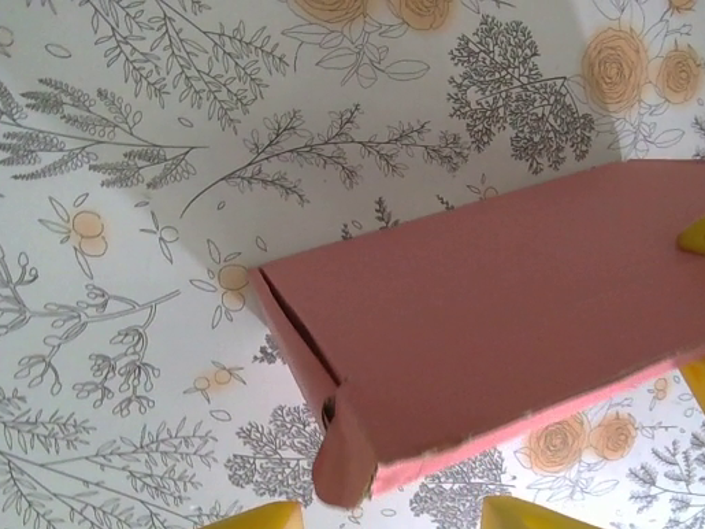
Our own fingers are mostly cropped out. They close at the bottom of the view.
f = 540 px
Relative to where the jaws point in the wrist view, the paper box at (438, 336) is 0.015 m up.
Measured against the claw, the paper box lies right.
The photo places the paper box at a depth of 0.127 m.
